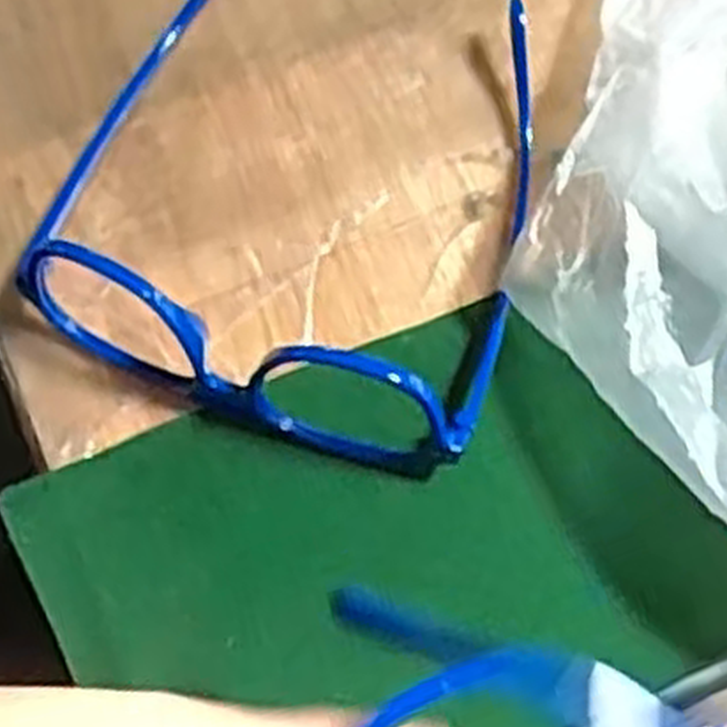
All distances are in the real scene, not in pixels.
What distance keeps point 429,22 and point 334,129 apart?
0.045 m

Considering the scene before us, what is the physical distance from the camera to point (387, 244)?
342 mm

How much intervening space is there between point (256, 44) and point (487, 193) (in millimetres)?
82

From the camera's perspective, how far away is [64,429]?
33.0 centimetres

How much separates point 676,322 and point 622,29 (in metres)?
0.087

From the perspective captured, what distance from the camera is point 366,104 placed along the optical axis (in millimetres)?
350

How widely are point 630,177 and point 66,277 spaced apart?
0.503ft

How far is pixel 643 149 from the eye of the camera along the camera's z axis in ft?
0.961

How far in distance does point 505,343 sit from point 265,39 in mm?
118

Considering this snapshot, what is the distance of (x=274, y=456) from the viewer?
1.078 feet

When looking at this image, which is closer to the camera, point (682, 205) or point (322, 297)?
point (682, 205)

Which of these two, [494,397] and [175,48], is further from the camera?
[175,48]

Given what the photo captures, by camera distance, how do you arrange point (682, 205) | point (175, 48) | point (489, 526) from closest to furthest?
point (682, 205) → point (489, 526) → point (175, 48)

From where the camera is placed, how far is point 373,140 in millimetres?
346

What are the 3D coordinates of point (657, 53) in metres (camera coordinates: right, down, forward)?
(0.075, -0.079, 0.305)

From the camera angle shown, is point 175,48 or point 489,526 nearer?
point 489,526

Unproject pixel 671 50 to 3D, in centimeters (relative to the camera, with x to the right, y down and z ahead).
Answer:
(7.8, -8.0, 30.4)

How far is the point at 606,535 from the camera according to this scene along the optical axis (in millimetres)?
312

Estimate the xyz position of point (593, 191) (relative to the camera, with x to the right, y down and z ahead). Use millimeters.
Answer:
(58, -43, 301)

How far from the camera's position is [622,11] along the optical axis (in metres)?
0.330

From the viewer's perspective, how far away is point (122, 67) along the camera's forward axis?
0.355 m

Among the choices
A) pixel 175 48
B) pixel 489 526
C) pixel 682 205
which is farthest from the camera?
pixel 175 48

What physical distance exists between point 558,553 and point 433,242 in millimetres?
94
